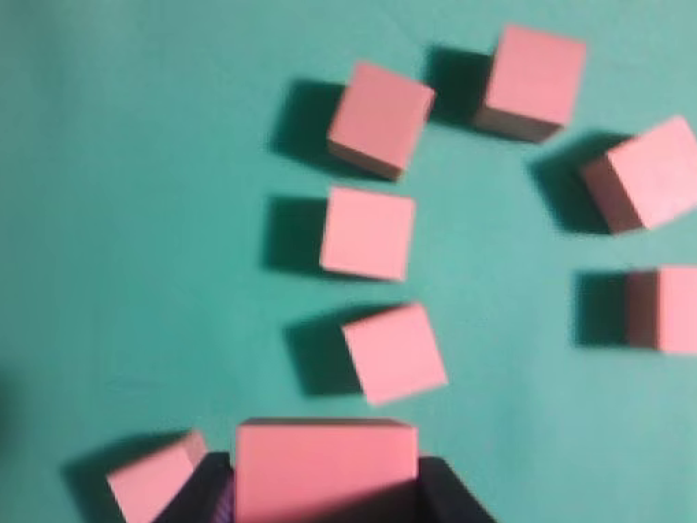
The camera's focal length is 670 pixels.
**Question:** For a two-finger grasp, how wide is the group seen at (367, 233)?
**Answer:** About 3 cm.

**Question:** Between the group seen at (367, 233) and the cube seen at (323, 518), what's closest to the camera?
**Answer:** The cube.

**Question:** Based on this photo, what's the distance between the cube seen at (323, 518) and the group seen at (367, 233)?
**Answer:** About 15 cm.

